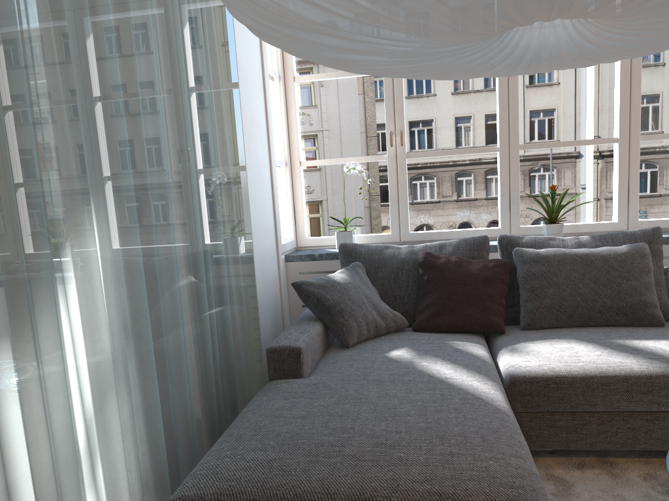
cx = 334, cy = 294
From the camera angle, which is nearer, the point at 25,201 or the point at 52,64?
the point at 25,201

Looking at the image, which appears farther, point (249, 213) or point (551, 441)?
point (249, 213)

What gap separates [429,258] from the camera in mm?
3030

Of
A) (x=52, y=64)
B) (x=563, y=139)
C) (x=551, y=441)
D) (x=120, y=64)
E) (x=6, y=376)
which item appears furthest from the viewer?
(x=563, y=139)

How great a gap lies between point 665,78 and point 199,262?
2094 inches

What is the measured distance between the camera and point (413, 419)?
5.89ft

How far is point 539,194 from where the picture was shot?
53.7 m

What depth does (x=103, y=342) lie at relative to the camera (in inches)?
61.9

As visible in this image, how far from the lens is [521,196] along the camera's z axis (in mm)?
54528

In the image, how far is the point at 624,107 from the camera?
134 inches

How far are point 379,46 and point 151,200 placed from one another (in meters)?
0.96

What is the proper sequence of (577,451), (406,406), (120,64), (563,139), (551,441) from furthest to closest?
(563,139)
(577,451)
(551,441)
(406,406)
(120,64)

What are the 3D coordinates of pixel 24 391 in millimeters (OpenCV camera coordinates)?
(-679, 214, 1265)

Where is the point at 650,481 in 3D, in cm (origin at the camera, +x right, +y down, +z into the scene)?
(119, 71, 217)

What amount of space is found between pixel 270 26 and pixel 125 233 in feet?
2.55

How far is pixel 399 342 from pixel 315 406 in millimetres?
862

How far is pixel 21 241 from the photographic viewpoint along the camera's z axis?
4.18 feet

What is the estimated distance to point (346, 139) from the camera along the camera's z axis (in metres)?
59.7

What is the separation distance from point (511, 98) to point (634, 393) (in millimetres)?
2037

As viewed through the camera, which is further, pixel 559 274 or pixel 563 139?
pixel 563 139

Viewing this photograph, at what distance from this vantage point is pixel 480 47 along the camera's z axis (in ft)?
4.45

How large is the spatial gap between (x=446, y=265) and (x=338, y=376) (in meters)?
1.01

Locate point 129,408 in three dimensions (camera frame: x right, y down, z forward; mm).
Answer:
(-601, 337, 1695)
